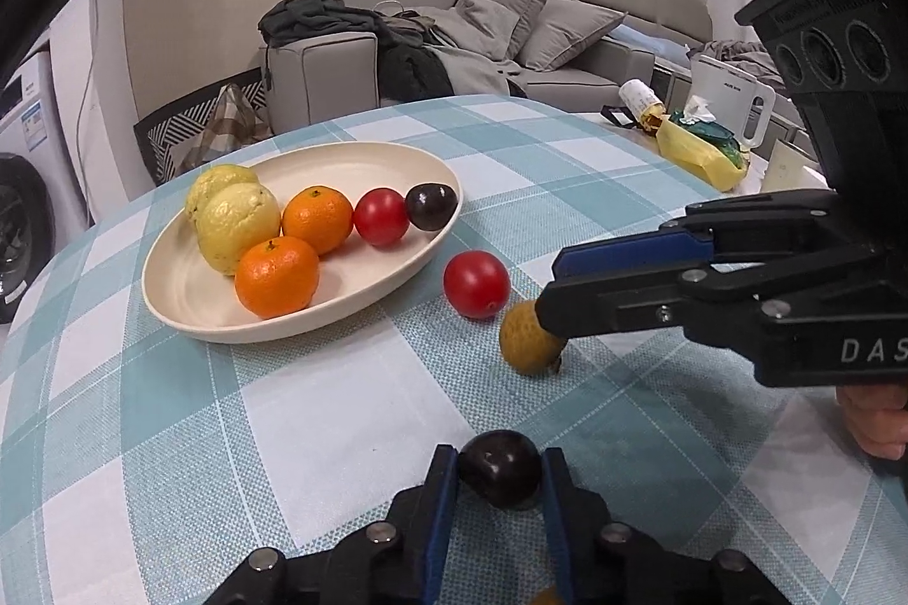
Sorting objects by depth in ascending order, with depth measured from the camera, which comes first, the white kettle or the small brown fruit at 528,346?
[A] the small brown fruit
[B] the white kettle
[A] the small brown fruit
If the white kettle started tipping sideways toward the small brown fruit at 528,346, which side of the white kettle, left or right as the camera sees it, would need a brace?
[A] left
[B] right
[A] left
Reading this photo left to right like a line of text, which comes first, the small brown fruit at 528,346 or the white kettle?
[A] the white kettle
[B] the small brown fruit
[B] the small brown fruit
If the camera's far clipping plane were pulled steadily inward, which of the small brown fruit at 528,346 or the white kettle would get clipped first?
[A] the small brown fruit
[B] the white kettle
[B] the white kettle
